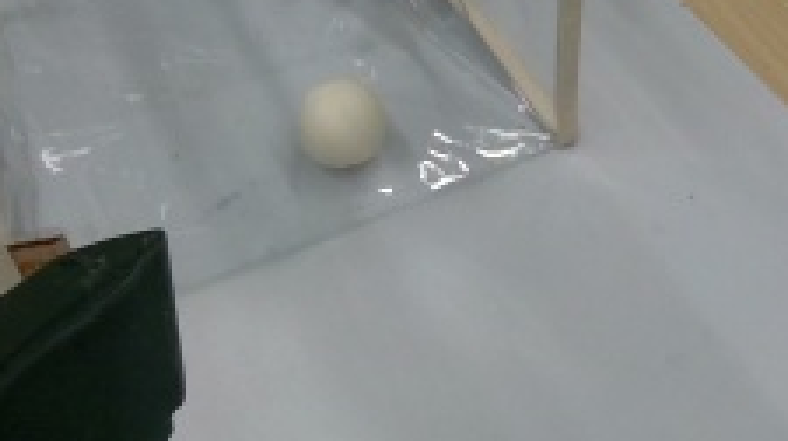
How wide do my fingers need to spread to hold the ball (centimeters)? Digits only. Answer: 4.1
